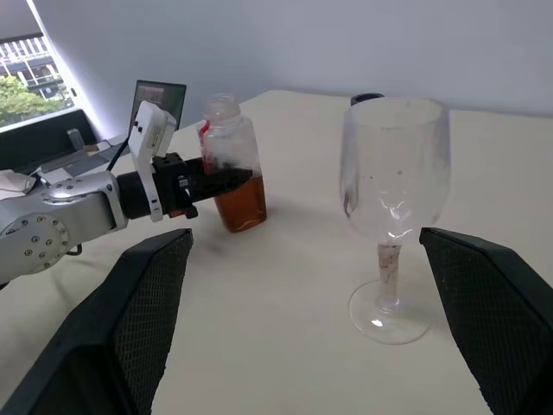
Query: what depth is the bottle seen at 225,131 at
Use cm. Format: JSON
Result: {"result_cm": 34.6}
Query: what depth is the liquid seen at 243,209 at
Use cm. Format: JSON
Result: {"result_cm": 40.2}
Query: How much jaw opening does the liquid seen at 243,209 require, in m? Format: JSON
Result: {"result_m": 0.057}
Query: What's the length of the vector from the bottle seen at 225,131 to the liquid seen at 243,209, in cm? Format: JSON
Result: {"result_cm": 9.8}
